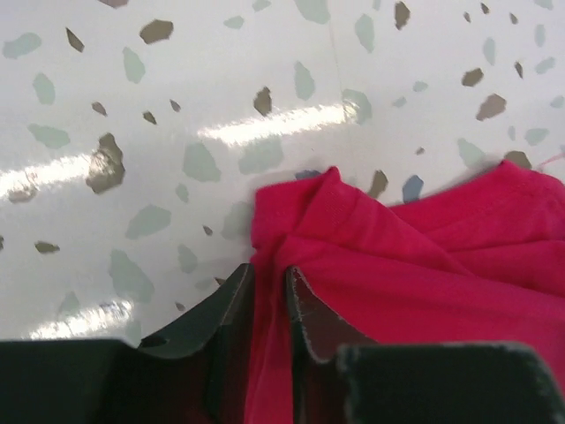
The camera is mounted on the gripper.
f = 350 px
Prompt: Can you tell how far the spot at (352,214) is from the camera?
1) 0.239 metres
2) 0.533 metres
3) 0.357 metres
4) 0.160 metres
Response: 4)

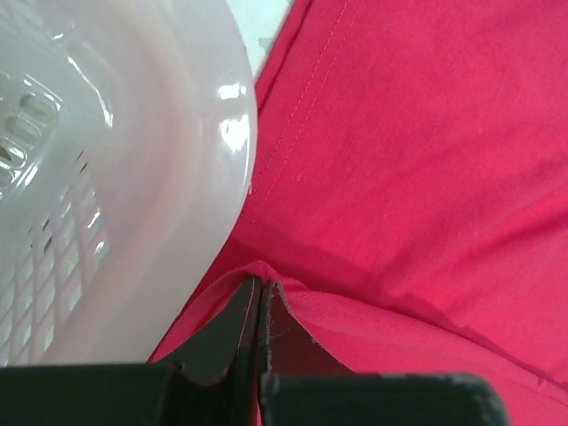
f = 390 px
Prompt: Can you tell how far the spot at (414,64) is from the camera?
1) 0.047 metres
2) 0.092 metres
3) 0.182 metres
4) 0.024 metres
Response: 3)

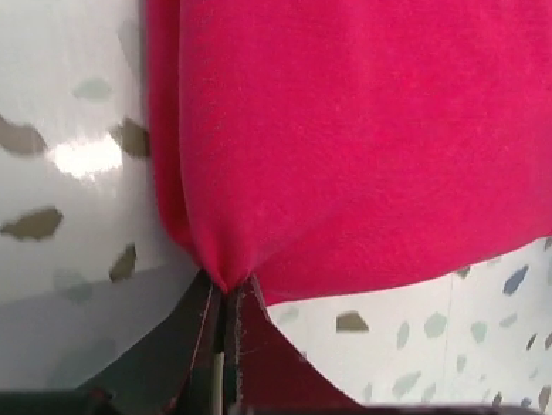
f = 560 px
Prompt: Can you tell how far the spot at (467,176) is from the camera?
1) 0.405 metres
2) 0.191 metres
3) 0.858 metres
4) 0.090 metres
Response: 2)

